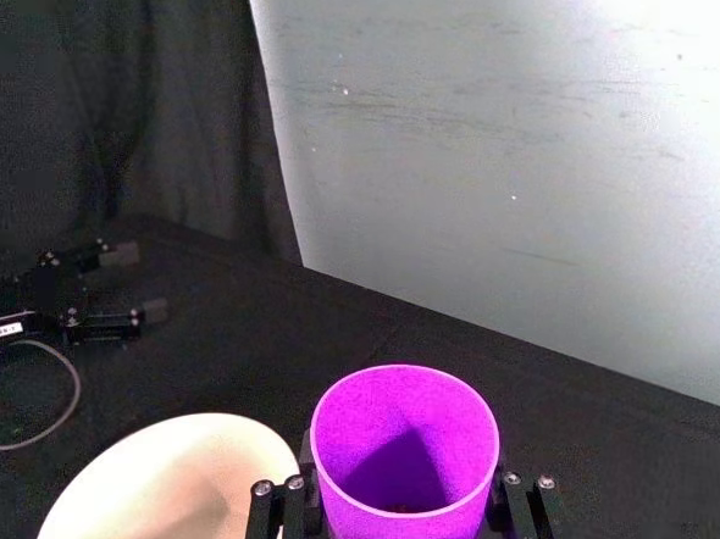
Operator: Say which is nearer to the lens: the cup at x=402, y=444 or the spot at x=299, y=273.
Robot: The cup at x=402, y=444.
Operator: Is the spot at x=712, y=48 more remote from the camera than the spot at x=97, y=220? Reply YES or NO.
Robot: NO.
Operator: What's the z-distance of the spot at x=111, y=372 from the camera in cm?
Robot: 48.4 cm.
Operator: Can you tell if the spot at x=422, y=343 is more than 80 cm away from the camera? Reply YES or NO.
Robot: NO.
Operator: What distance is there between the spot at x=244, y=505 and the cup at x=402, y=444 in cm?
Robot: 20.9 cm.
Operator: What's the distance between the spot at x=703, y=83 and the spot at x=712, y=48 in cm?
Robot: 3.8 cm.
